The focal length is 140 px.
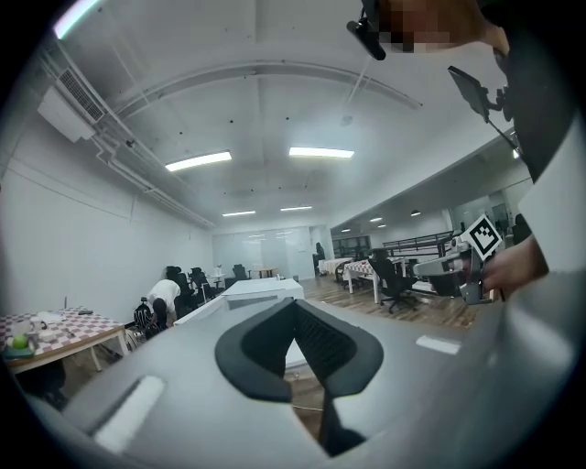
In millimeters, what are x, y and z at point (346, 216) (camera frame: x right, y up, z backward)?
(2120, 614, -5196)

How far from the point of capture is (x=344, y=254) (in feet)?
21.098

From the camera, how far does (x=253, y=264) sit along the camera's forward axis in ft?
19.667

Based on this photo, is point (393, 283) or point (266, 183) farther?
point (266, 183)

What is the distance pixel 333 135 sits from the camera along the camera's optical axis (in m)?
2.894

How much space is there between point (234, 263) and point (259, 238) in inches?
62.90

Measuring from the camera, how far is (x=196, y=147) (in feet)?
8.341

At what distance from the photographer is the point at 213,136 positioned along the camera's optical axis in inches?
94.50

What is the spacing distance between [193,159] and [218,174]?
7.097ft

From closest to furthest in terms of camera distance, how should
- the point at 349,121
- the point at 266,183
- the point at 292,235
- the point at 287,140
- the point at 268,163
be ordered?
the point at 349,121
the point at 287,140
the point at 268,163
the point at 266,183
the point at 292,235

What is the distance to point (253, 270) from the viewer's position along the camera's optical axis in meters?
5.412

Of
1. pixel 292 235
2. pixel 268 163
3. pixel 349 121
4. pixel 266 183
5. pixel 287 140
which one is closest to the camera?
pixel 349 121

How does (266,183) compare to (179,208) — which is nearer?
(179,208)

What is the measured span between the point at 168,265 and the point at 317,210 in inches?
250.08

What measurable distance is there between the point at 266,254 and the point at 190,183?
4146 mm

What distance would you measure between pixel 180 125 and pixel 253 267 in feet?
18.126

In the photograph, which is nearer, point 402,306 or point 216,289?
point 402,306

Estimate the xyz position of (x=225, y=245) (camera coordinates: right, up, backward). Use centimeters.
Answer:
(-308.4, -63.5, -599.8)

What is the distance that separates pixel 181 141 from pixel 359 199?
5.132 meters

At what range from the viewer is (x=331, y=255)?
6296 mm

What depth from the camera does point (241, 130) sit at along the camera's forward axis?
245.3 centimetres

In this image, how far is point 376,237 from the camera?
22.803ft

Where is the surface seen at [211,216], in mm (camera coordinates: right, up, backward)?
(-3824, 742, -6004)
